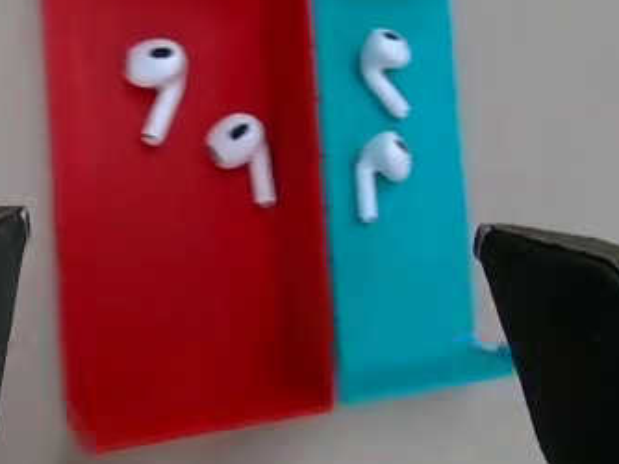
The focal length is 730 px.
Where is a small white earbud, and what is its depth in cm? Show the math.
Pixel: (238, 145)
Opposite edges: (225, 117), (269, 205)
Apparent size = √((269 - 225)² + (205 - 117)²) = 98 px
Actual size ≈ 3.2 cm
Distance from the camera = focal length · actual size / apparent size = 730 · 3.2 / 98 = 23.8 cm
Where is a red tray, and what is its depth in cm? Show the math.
Pixel: (197, 322)
Opposite edges: (54, 174), (320, 157)
Apparent size = √((320 - 54)² + (174 - 157)²) = 267 px
Actual size ≈ 8.0 cm
Distance from the camera = focal length · actual size / apparent size = 730 · 8.0 / 267 = 21.9 cm
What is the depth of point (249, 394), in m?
0.23
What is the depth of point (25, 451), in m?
0.21
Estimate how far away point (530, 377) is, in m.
0.09
